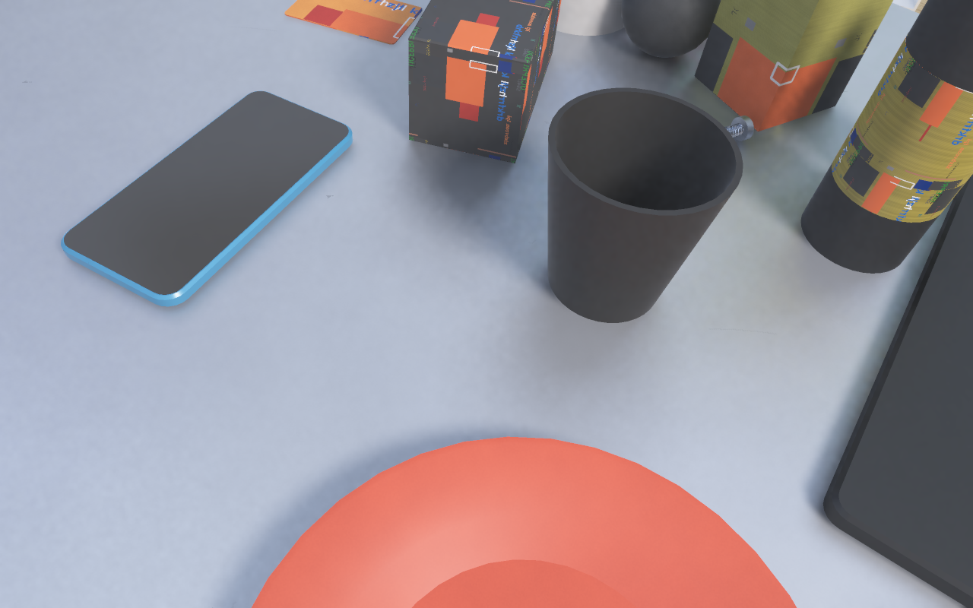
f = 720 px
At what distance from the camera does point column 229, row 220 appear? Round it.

15 inches

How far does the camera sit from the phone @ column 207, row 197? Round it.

15 inches

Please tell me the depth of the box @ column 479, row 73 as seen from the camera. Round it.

15 inches

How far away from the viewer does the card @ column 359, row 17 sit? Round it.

20 inches

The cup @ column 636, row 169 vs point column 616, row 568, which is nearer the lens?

point column 616, row 568

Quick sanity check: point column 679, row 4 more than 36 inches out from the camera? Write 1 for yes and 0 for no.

0

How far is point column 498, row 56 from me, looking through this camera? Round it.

15 inches

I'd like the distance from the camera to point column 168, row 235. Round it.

14 inches

